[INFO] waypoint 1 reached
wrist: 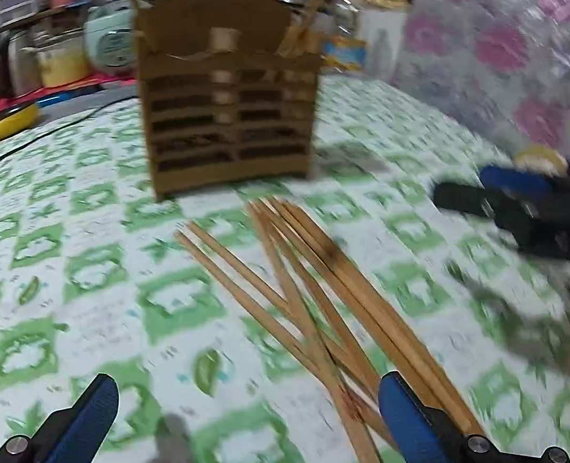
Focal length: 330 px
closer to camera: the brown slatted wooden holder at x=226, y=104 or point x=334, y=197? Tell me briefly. Closer: the brown slatted wooden holder at x=226, y=104
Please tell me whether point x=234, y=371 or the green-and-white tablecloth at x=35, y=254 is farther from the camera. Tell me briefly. Looks like the green-and-white tablecloth at x=35, y=254.
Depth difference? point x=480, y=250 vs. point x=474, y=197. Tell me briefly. Around 97 mm deeper.
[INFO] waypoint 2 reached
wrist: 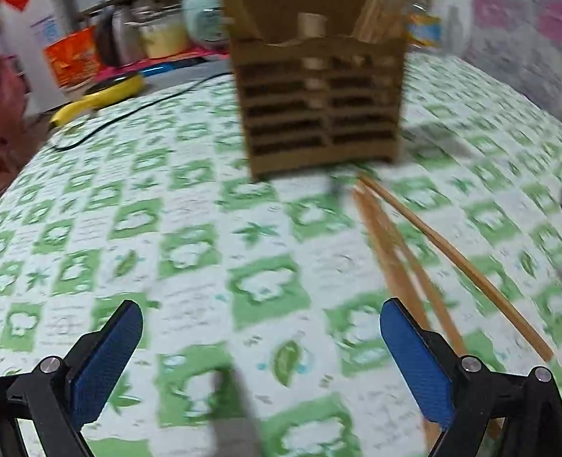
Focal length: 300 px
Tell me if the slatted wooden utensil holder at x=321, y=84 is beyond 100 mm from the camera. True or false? True
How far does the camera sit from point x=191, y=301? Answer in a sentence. The depth is 169 mm.
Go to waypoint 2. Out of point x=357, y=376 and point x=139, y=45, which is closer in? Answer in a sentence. Point x=357, y=376 is nearer.
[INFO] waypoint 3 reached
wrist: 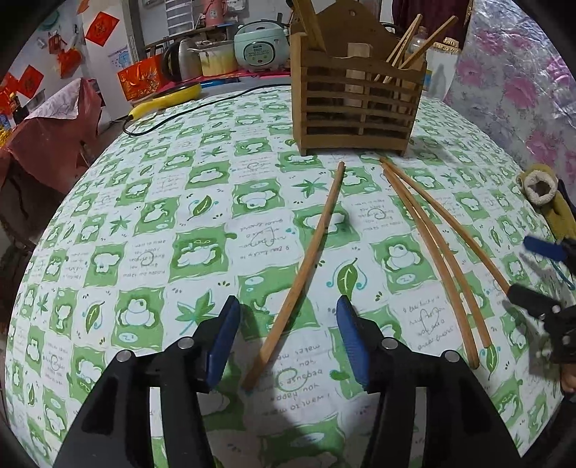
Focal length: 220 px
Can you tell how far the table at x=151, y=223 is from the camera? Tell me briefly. About 167 mm from the camera.
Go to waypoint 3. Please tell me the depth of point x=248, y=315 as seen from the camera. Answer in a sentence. It's about 121 mm away.
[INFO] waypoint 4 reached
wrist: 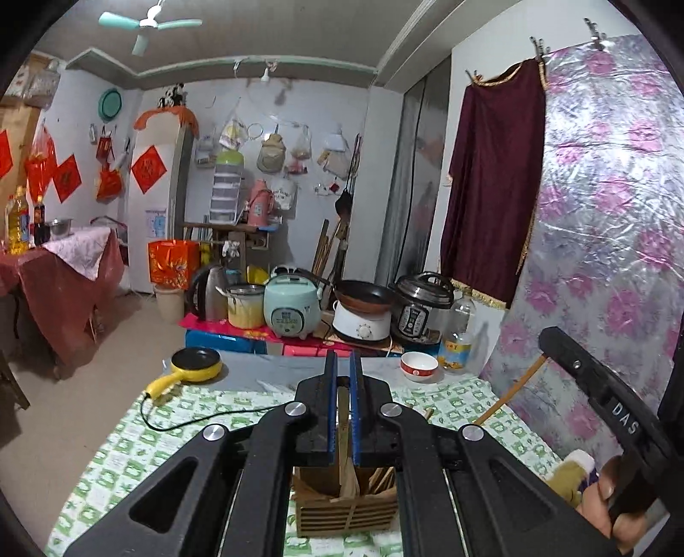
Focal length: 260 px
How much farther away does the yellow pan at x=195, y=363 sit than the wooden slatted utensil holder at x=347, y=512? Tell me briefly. 374 mm farther.
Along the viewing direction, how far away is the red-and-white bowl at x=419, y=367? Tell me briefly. Maybe 760 mm.
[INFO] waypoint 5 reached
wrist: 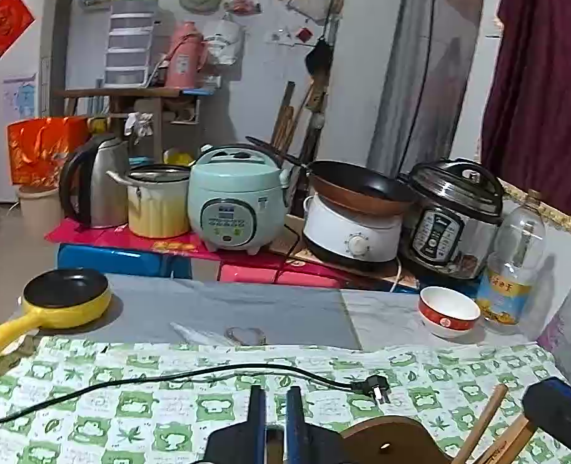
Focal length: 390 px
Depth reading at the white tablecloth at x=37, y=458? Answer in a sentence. I'd say 276 mm.
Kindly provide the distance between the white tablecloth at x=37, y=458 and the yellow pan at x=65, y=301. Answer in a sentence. My estimate is 277 mm.
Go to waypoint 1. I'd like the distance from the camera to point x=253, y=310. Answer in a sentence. It's about 172 mm away.
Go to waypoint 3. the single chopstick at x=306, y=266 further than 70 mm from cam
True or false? True
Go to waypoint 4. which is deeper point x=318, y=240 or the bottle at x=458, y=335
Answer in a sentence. Point x=318, y=240 is further away.
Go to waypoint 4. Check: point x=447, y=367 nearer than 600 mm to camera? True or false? False
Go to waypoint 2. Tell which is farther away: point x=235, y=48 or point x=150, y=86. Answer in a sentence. Point x=150, y=86 is farther.
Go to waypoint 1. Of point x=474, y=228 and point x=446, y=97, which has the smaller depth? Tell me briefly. Point x=474, y=228, I think.
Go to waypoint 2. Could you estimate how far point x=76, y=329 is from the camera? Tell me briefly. 150 mm, roughly.
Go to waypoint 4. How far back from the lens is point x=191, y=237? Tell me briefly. About 2060 mm.
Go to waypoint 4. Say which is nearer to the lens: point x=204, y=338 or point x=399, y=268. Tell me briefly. Point x=204, y=338, by the look of it.
